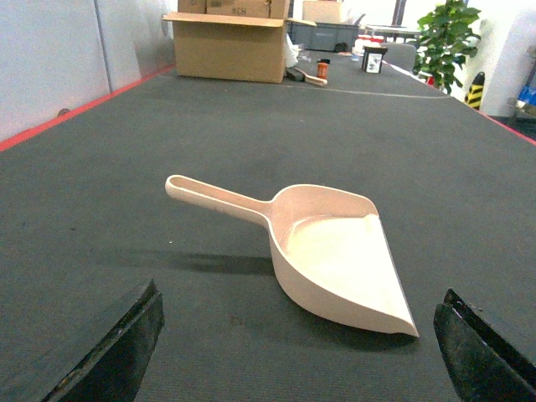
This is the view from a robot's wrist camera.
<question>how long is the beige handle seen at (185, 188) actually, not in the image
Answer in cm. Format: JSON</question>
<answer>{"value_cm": 11.9}</answer>
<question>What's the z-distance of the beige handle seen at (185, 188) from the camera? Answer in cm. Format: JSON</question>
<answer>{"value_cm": 39.1}</answer>
